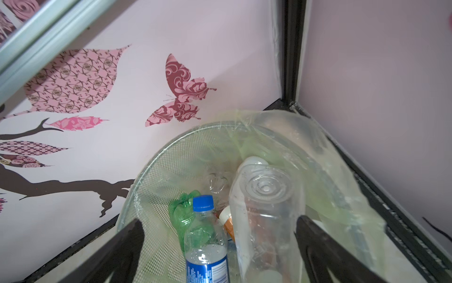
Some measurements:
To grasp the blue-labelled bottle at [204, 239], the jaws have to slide left.
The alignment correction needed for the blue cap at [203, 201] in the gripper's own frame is 21 mm to the left and 93 mm down.
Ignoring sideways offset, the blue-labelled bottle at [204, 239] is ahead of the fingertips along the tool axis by 68 mm.
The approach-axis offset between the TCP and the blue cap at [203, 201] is 99 mm.
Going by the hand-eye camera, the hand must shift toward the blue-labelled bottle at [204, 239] down.
